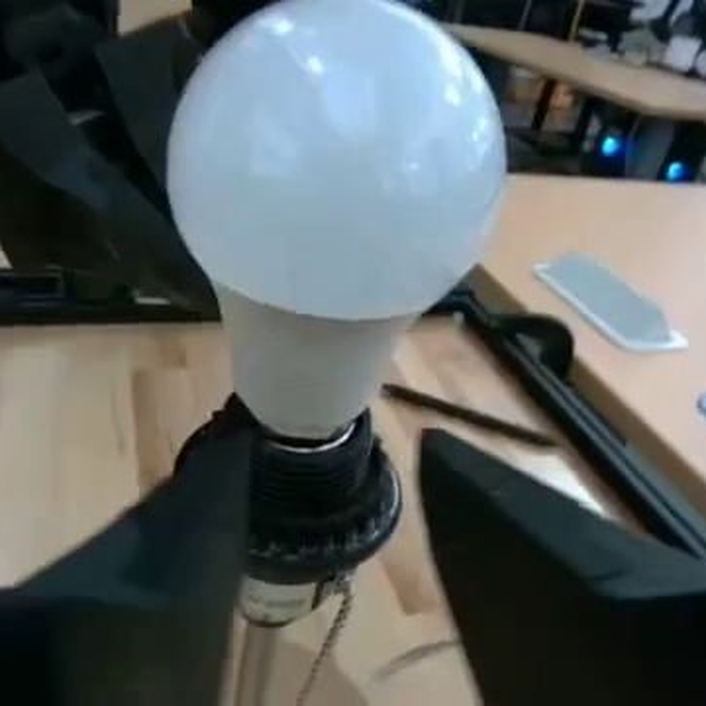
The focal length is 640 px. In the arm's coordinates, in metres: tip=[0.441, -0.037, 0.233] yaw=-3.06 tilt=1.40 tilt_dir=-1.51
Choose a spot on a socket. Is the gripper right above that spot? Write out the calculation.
Socket: at (316, 499)
Spot straight below the gripper: (353, 456)
Offset right in the picture ≈ -0.003 m
Offset up in the picture ≈ 0.015 m, after correcting for the viewing angle (in raw pixels, the point is below the landing spot)
Picture right, in the arm's axes = (cos(yaw), sin(yaw)) = (cos(-3.06), sin(-3.06)) = (-0.997, -0.082)
Picture up, in the arm's axes = (-sin(yaw), cos(yaw)) = (0.082, -0.997)
Move = offset right · picture right + offset up · picture up = -0.003 · (-0.997, -0.082) + 0.015 · (0.082, -0.997) = (0.004, -0.015) m
Target = tip + move = (0.441, -0.037) + (0.004, -0.015) = (0.445, -0.052) m
Length of the move = √(0.004² + (-0.015)²) = 0.016 m
Lined up (within 0.02 m)? 0.016 < 0.02, so yes
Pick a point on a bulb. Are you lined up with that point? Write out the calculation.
Bulb: at (336, 165)
Spot straight below the gripper: (353, 456)
Offset right in the picture ≈ -0.011 m
Offset up in the picture ≈ 0.004 m
Picture right, in the arm's axes = (cos(yaw), sin(yaw)) = (cos(-3.06), sin(-3.06)) = (-0.997, -0.082)
Picture up, in the arm's axes = (-sin(yaw), cos(yaw)) = (0.082, -0.997)
Move = offset right · picture right + offset up · picture up = -0.011 · (-0.997, -0.082) + 0.004 · (0.082, -0.997) = (0.011, -0.003) m
Target = tip + move = (0.441, -0.037) + (0.011, -0.003) = (0.452, -0.040) m
Length of the move = √(0.011² + (-0.003)²) = 0.011 m
Lined up (within 0.02 m)? 0.011 < 0.02, so yes
